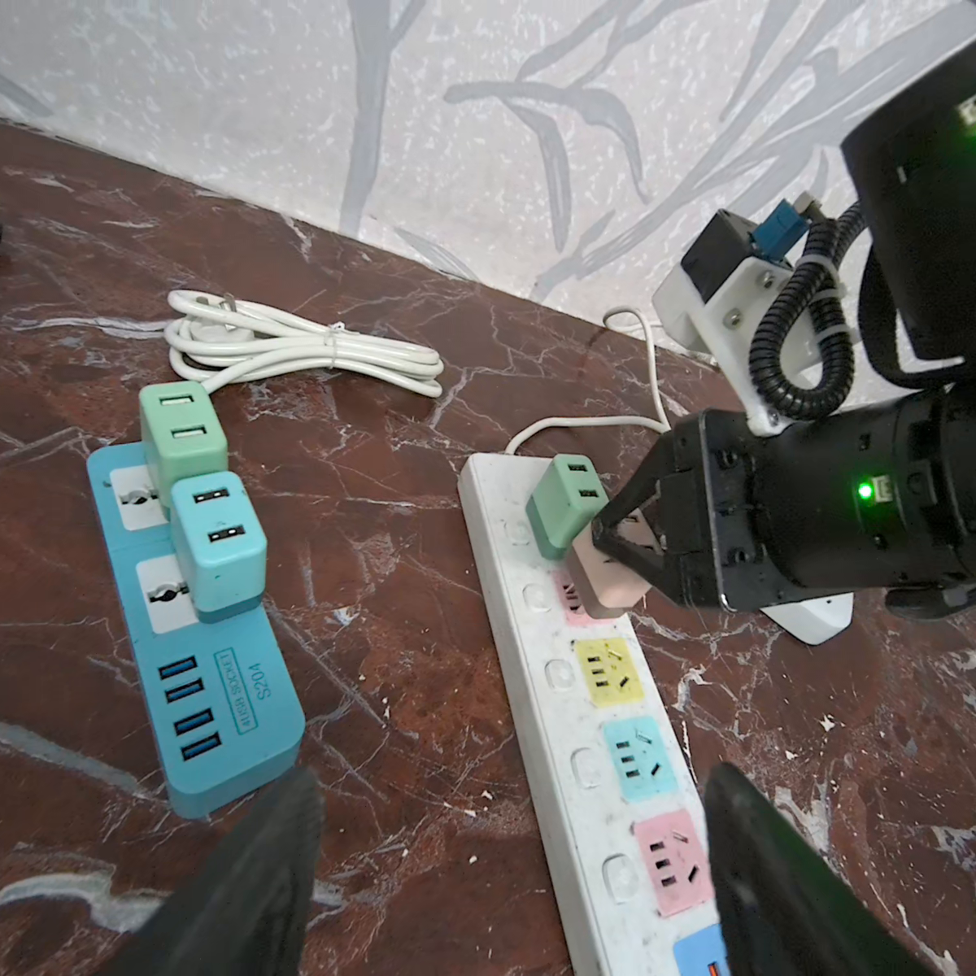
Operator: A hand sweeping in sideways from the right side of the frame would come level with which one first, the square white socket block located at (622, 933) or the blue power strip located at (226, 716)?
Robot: the square white socket block
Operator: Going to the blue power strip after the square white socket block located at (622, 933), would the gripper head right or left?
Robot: left
